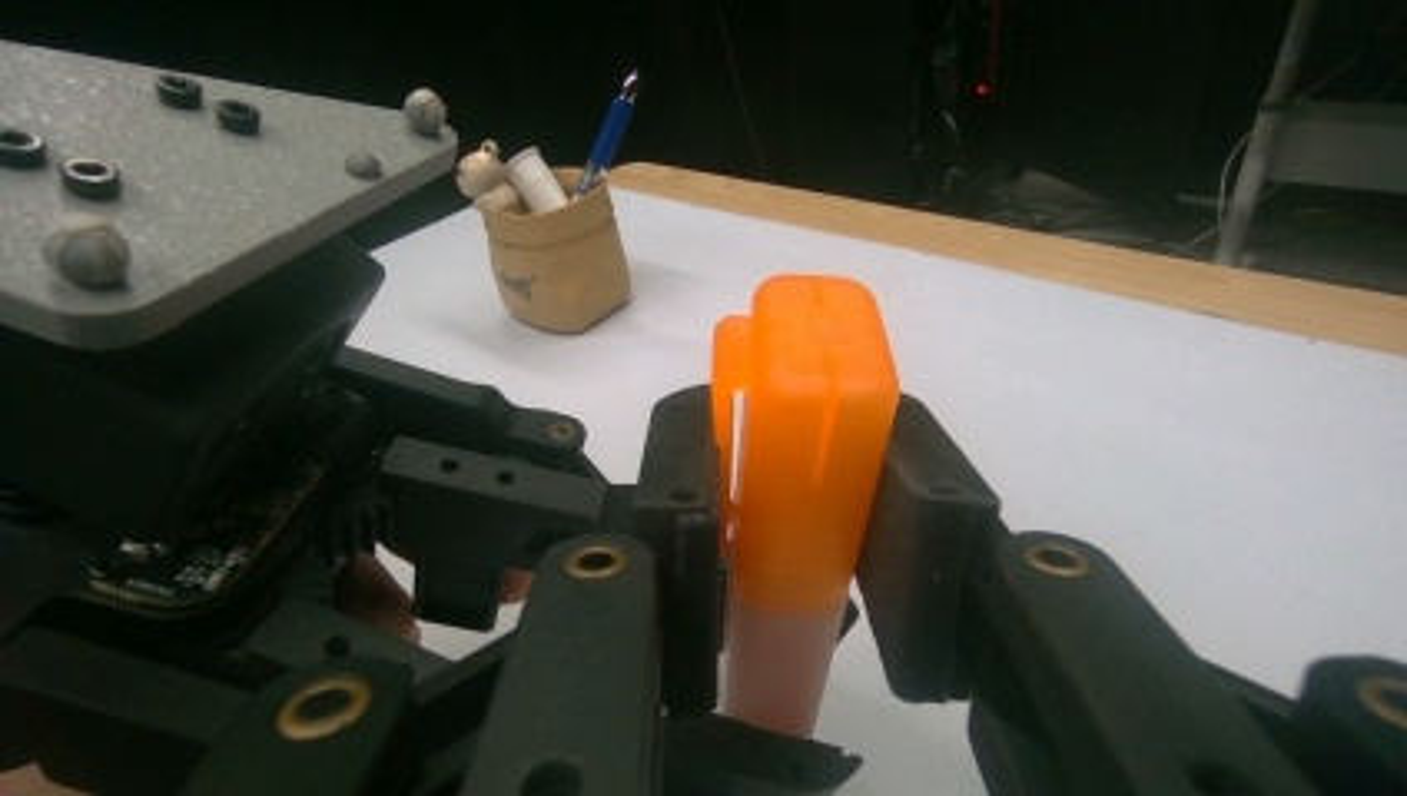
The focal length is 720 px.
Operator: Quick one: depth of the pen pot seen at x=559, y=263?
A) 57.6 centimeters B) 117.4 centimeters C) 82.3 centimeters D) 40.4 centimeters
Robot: D
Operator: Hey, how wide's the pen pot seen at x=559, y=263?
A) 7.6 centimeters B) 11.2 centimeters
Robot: A
